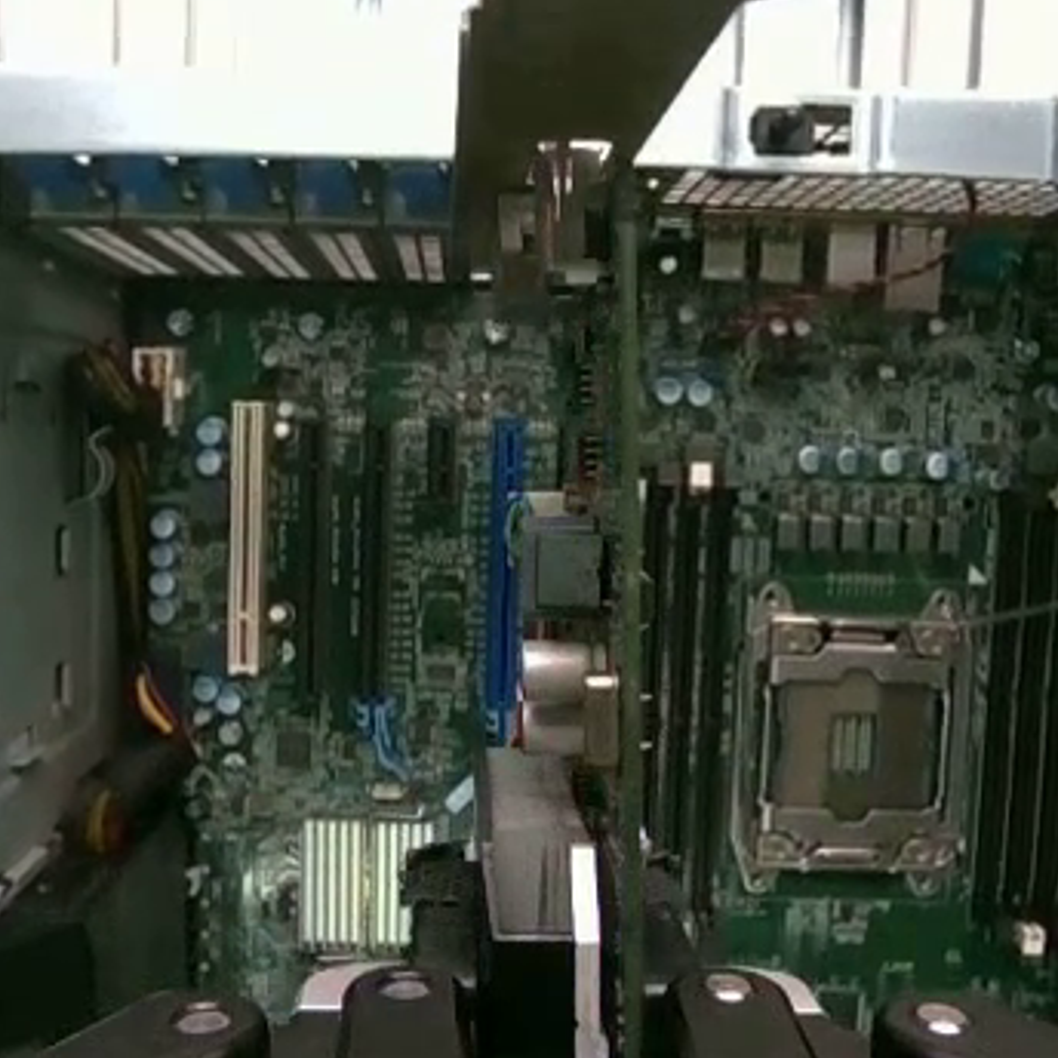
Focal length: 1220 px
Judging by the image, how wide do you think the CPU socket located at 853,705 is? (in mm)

76 mm

